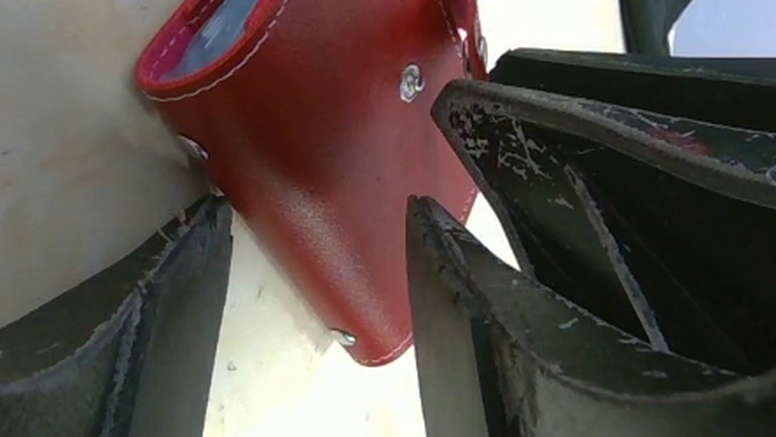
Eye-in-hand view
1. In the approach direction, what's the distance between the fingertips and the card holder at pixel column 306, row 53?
16 millimeters.
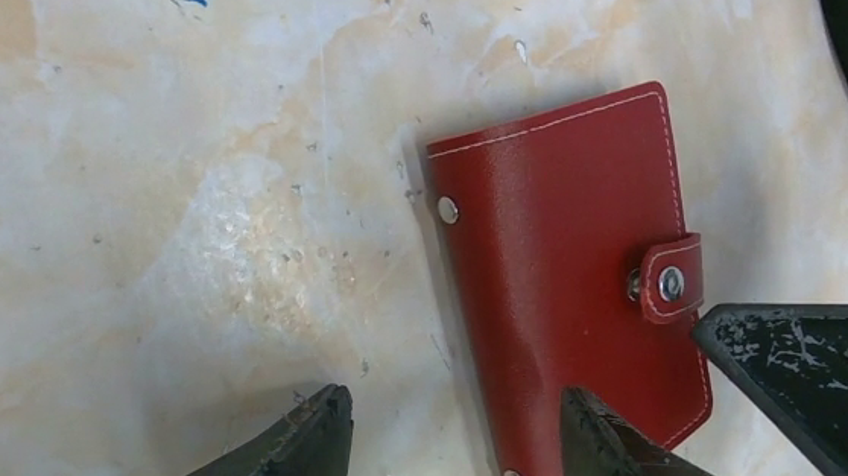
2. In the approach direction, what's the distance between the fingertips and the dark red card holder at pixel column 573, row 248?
39 millimeters.
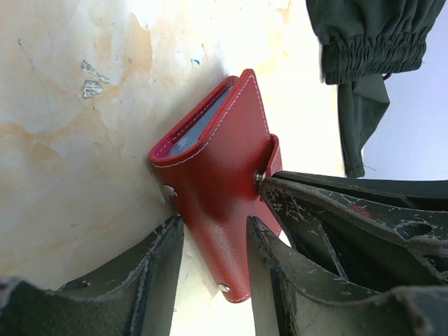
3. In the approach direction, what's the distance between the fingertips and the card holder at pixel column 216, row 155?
15 millimeters.
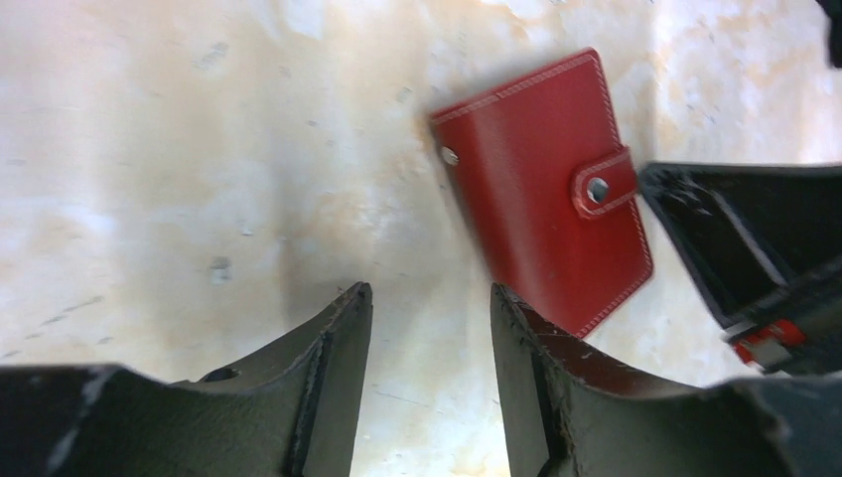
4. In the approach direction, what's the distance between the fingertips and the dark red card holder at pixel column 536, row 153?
48 millimeters.
